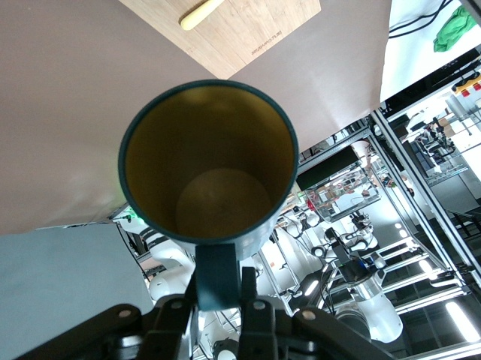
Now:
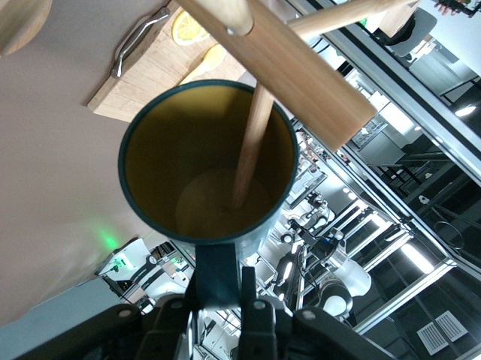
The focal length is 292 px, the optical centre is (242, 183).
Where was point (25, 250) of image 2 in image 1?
[25, 154]
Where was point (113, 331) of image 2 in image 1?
on the gripper
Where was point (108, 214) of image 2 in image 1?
hidden
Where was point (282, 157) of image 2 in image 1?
moved
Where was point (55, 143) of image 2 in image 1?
[53, 17]
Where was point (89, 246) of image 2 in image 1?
[101, 181]
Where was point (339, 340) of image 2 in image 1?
on the gripper
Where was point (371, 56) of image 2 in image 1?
out of view
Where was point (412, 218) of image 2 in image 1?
[474, 269]
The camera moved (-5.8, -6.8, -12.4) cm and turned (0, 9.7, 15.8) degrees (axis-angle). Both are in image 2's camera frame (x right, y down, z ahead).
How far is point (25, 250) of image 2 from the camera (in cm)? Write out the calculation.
Same point in image 1: (25, 154)
Lens distortion: small
Corrected for the turn = (25, 154) rotated by (0, -9.7, -15.8) degrees = (-63, 227)
Shift in x = -63 - 25 = -88 px
Pixels from centre = -63 - 242 = -305 px
Depth = (focal length × move right - pixels from centre × move ahead) / shift = (292 × (-5.8) - (-305) × (-12.4)) / (-88) = (-1693.6 - 3782) / (-88) = -5475.6 / (-88) = 62.2 cm
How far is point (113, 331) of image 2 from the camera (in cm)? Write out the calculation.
Same point in image 1: it moves with the camera, so can't triangulate
Depth by eye ≈ 10.0 cm
